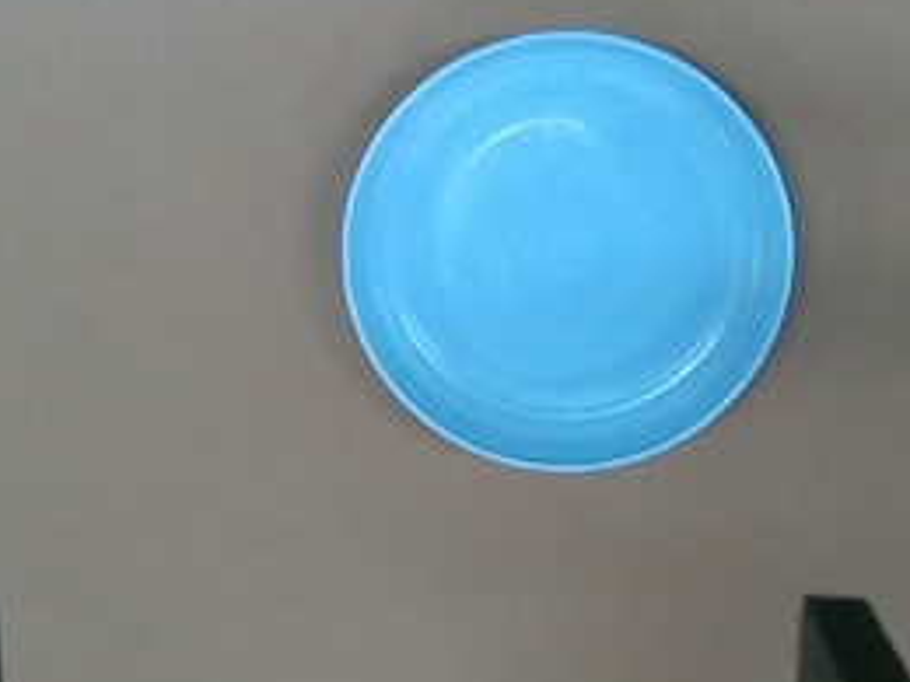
What depth does the camera see the blue plate at? In inches, please. Return JSON.
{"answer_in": 24.4}

What's the minimum gripper opening that fits around the blue plate? In inches, please. Return JSON.
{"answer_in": 7.9}

